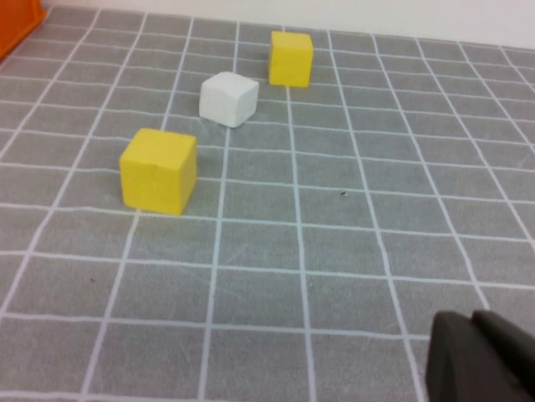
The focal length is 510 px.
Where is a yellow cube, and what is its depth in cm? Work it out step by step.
Position in the image: (159, 159)
Endpoints: (151, 210), (164, 131)
Span in the image = sqrt((164 - 151)^2 + (210 - 131)^2) = 80 px
Physical span: about 4.7 cm
Depth = focal length * physical span / span in the image = 510 * 4.7 / 80 = 30.0 cm
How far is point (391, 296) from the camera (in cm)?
27.1
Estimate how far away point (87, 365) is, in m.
0.222
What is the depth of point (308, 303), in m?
0.261
